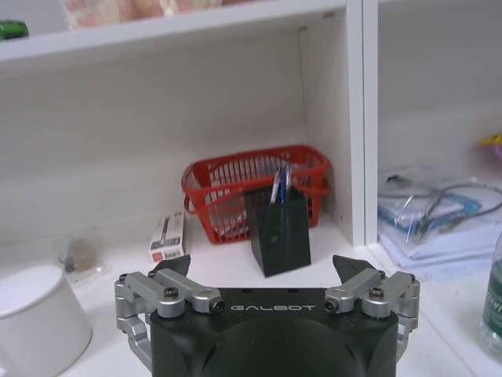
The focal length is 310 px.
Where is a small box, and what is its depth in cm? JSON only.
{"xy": [168, 245], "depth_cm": 51.8}
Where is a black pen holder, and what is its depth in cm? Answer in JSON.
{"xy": [278, 225], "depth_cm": 41.1}
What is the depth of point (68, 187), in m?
0.65
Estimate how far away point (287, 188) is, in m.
0.45
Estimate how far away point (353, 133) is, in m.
0.41
